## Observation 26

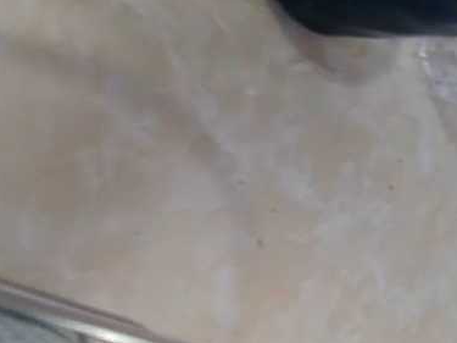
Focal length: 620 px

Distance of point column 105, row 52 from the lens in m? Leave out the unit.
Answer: 0.208
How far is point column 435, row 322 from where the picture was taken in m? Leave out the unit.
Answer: 0.341
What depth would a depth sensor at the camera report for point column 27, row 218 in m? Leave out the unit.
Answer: 0.197
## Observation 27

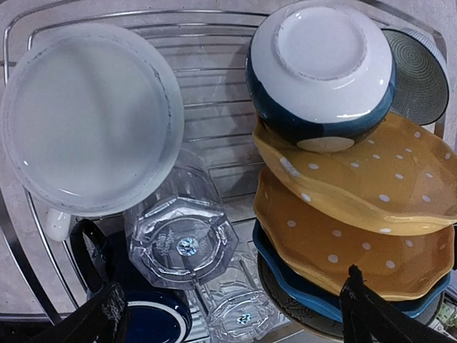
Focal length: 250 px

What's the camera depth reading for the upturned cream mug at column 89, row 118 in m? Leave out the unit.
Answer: 0.105
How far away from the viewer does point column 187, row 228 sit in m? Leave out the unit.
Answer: 0.143
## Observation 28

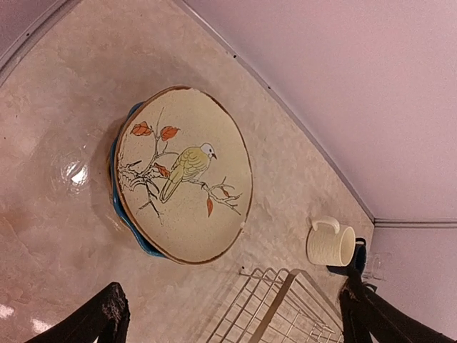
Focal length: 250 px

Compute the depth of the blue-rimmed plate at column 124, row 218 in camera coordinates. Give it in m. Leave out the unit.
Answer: 0.212
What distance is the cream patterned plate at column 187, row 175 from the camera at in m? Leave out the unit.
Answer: 0.281
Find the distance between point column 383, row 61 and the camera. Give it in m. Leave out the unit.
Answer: 0.342
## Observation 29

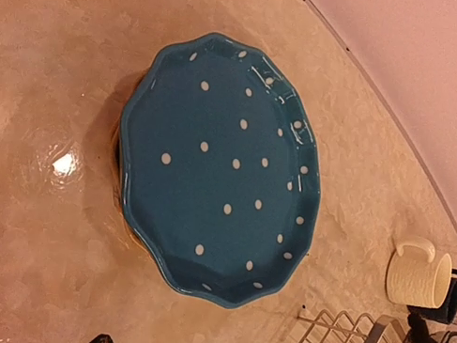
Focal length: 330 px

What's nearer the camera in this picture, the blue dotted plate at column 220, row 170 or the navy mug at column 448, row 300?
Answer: blue dotted plate
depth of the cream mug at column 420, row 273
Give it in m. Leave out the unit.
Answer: 0.422
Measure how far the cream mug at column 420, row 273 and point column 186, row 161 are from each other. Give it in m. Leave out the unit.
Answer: 0.407
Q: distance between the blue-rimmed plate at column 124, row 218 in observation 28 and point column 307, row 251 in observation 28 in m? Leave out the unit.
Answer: 0.448
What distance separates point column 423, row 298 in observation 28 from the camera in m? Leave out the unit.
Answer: 0.641
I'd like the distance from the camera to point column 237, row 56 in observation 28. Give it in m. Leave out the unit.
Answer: 0.443
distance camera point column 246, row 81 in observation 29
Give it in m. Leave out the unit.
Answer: 0.261
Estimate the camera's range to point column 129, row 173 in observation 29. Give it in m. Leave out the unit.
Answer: 0.173
